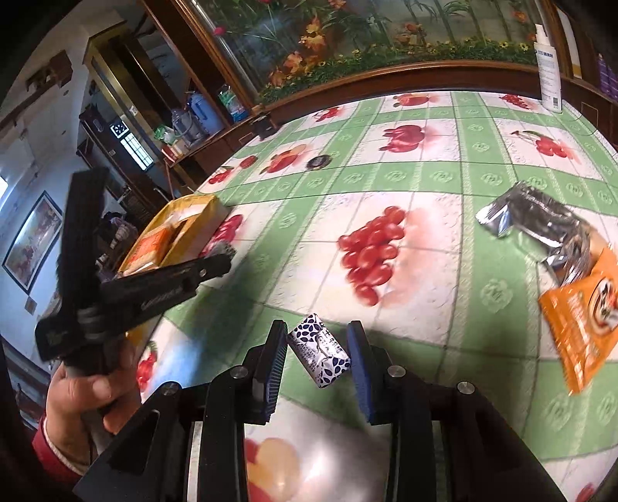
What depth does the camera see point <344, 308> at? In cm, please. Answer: Roughly 15.7 cm.
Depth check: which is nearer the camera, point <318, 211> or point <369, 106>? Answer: The closer one is point <318, 211>.
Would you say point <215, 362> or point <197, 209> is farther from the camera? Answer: It would be point <197, 209>.
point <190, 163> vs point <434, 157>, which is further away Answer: My answer is point <190, 163>.
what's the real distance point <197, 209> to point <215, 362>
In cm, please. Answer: Estimated: 29.2 cm.
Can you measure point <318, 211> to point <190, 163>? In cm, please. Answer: Roughly 209.3 cm in a straight line.
